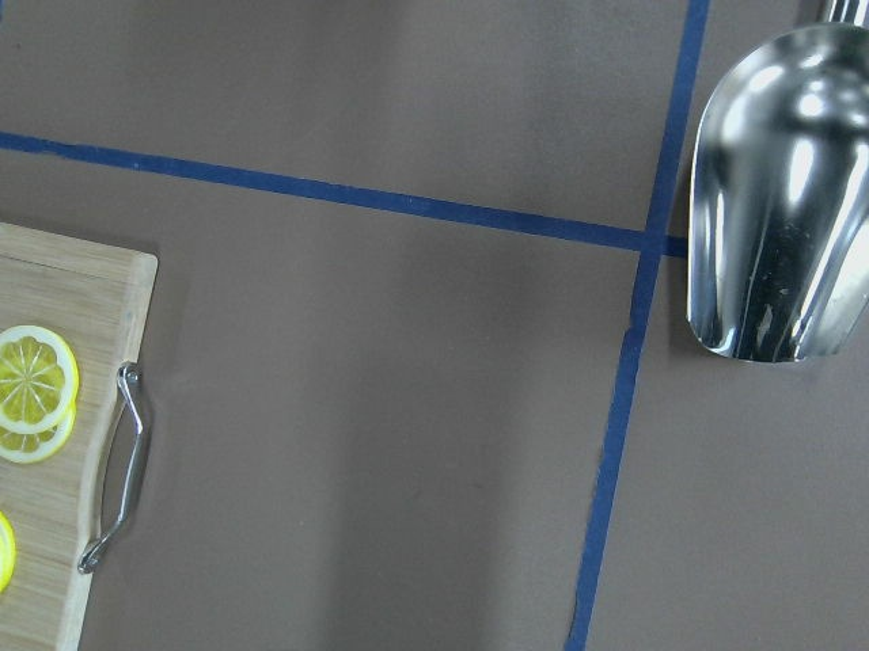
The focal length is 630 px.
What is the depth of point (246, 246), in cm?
35.0
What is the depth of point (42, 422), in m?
0.339
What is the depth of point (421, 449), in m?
0.333
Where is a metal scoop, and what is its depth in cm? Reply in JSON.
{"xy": [780, 182], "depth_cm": 28.0}
